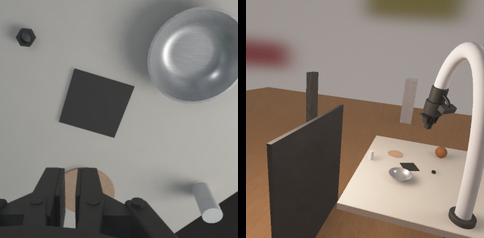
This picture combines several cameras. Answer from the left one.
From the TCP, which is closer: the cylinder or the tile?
The tile.

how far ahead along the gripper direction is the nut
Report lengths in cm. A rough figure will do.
23 centimeters.

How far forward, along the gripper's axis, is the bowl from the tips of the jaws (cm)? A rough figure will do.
22 centimeters.

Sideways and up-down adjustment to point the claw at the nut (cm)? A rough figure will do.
7 centimeters to the left; 6 centimeters up.

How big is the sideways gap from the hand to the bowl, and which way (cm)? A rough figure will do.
13 centimeters to the right.

